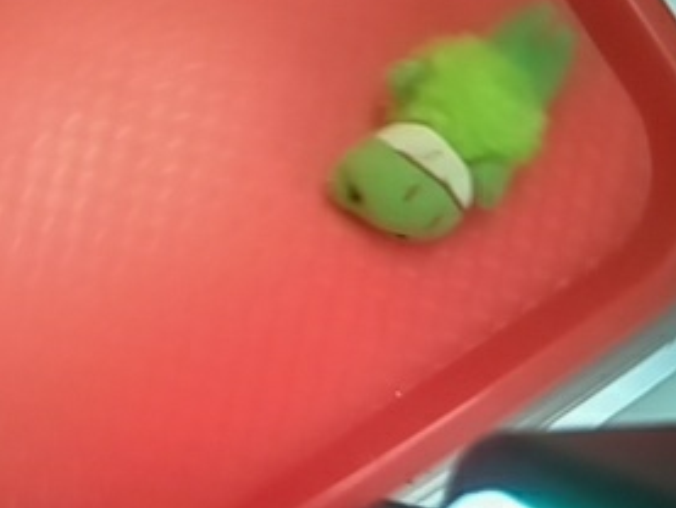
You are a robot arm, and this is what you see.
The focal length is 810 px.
Find the green animal and give the pixel.
=> column 447, row 137
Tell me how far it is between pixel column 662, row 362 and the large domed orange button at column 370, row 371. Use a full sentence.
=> No large domed orange button in view, so I can't say.
Depth estimate for pixel column 154, row 69, please. Tell me briefly.
=> I'd estimate 25 cm.
Does pixel column 450, row 382 sit beyond the 13 cm mark from the camera?
=> Yes
